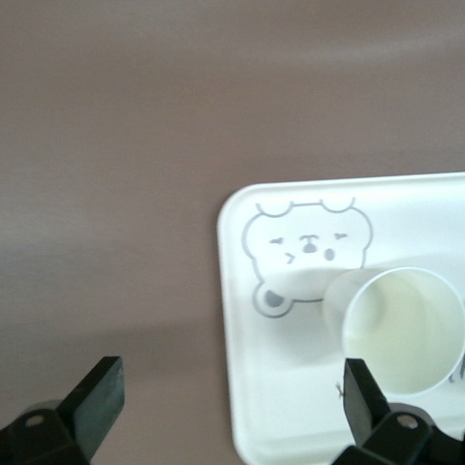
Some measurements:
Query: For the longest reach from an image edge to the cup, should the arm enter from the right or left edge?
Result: left
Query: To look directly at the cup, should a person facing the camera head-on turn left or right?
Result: left
